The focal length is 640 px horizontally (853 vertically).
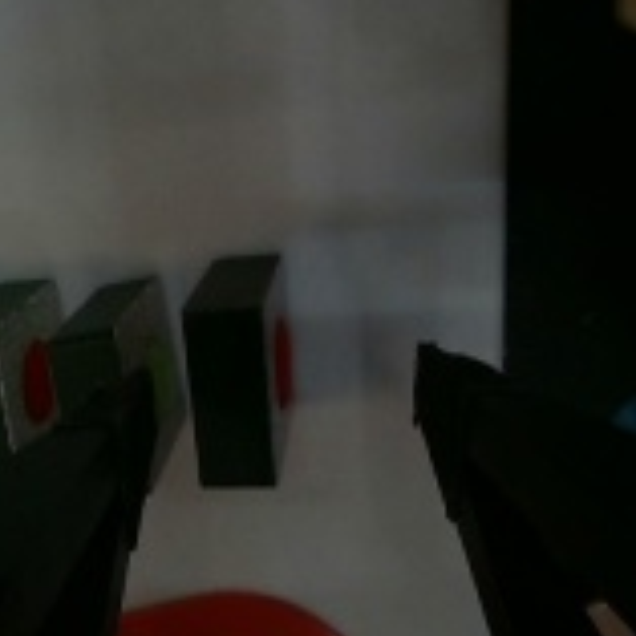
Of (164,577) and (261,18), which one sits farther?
(164,577)

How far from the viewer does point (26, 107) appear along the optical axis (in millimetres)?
173

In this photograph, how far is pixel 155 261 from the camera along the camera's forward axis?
0.183 m

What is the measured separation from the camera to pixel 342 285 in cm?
18.0

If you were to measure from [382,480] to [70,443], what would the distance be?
0.113 metres

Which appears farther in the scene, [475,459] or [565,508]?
[475,459]

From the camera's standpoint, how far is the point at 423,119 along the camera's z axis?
6.57 inches

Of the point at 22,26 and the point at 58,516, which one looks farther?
the point at 22,26

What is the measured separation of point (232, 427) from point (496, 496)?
0.215ft

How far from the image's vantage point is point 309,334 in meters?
0.185

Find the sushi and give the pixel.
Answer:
(119, 362)

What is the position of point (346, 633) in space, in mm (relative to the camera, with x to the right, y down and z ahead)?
(9, 78, 212)

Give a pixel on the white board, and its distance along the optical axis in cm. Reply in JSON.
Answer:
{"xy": [139, 38], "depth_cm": 16.6}

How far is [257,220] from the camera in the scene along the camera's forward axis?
177 mm

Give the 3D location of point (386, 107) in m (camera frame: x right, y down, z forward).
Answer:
(0.018, -0.041, 0.167)

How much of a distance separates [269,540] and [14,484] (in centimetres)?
12.4

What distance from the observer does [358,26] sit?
6.37 inches

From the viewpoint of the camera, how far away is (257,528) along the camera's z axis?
0.670 ft

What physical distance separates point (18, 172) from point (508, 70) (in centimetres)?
13.7
